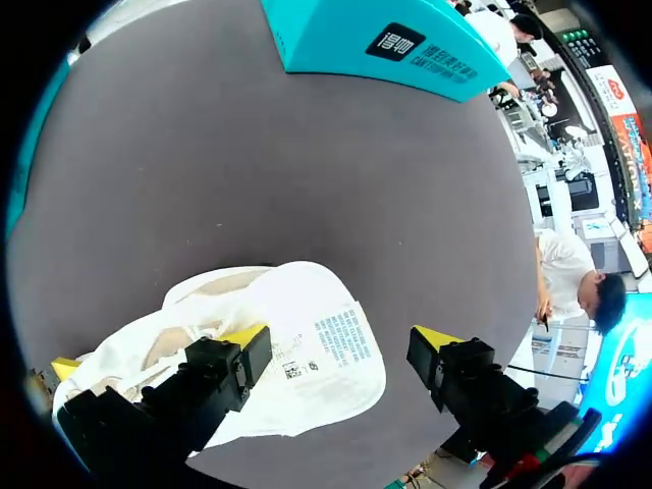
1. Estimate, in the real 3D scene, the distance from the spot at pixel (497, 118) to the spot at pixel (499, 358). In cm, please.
~64.9 centimeters
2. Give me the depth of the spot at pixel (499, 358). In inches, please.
About 13.4 inches.
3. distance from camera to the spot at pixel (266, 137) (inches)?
It's 6.2 inches away.
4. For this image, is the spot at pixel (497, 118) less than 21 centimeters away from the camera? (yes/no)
No.
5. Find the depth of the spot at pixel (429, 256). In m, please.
Looks like 0.231 meters.
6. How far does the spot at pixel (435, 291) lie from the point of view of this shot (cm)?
Roughly 23.4 centimeters from the viewpoint.
